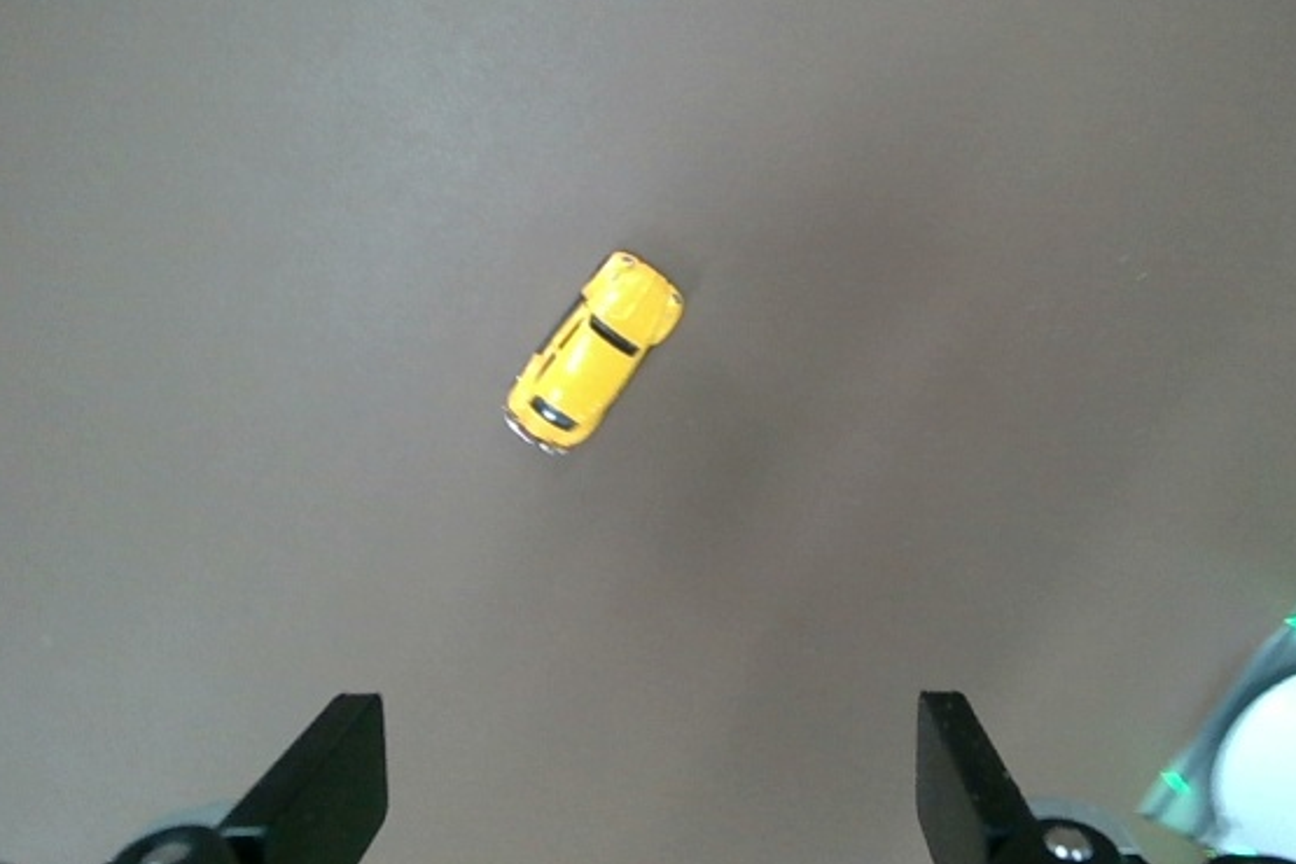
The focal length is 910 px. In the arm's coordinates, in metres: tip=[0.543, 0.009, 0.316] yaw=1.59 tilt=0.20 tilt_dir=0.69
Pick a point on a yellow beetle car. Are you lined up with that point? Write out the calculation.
Yellow beetle car: pixel (626, 309)
Where the gripper would land: (615, 355)
Gap right in the image ≈ 0.006 m
Gap up in the image ≈ 0.021 m
Image right, in the arm's axes = (cos(yaw), sin(yaw)) = (cos(1.59), sin(1.59)) = (-0.019, 1.000)
Image up, in the arm's axes = (-sin(yaw), cos(yaw)) = (-1.000, -0.019)
Move = gap right * image right + gap up * image up = 0.006 * (-0.019, 1.000) + 0.021 * (-1.000, -0.019) = (-0.021, 0.006) m
New position = tip + move = (0.543, 0.009) + (-0.021, 0.006) = (0.522, 0.015) m
Length of the move = sqrt((-0.021)^2 + 0.006^2) = 0.022 m
Lined up (within 0.02 m)? 0.022 >= 0.02, so no
